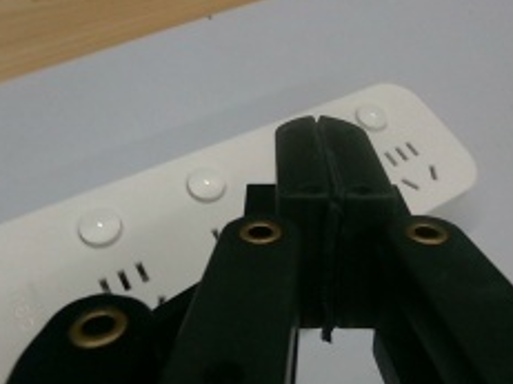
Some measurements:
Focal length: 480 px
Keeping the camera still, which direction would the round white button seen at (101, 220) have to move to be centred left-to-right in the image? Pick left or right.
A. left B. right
B
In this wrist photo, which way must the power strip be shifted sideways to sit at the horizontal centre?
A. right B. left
A
